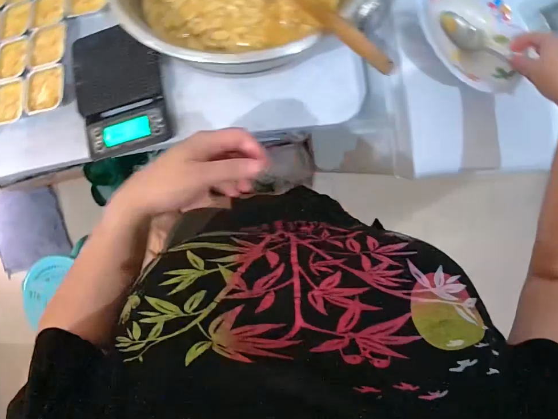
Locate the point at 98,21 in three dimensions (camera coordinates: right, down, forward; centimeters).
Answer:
(-29.0, -30.5, 45.4)

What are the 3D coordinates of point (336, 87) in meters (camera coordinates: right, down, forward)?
(0.083, -0.175, 0.480)

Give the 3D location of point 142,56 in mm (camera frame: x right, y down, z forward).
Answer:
(-195, -220, 444)

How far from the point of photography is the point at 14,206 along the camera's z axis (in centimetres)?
110.2

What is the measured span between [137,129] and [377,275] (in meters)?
0.374

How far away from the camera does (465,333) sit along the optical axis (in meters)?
0.202

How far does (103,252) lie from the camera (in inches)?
10.87

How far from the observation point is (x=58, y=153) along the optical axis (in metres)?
0.460

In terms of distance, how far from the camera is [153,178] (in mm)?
284

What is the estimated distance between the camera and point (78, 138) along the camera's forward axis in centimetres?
44.2

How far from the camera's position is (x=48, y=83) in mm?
428

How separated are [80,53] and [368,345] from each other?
1.748ft

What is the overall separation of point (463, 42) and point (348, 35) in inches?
8.60

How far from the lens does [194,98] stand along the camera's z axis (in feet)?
1.530

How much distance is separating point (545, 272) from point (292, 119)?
1.259ft

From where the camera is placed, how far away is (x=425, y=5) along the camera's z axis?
336 millimetres
